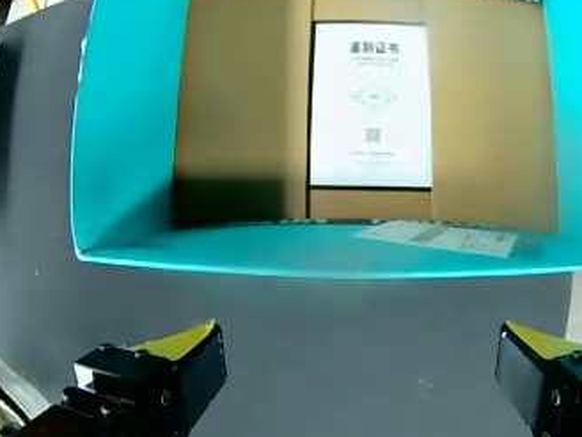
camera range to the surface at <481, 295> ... 325 mm
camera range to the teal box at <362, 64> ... 331 mm
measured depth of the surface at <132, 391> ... 70 mm
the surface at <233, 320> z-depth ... 374 mm
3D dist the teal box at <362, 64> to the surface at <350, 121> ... 58 mm
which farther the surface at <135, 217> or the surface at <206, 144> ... the surface at <206, 144>
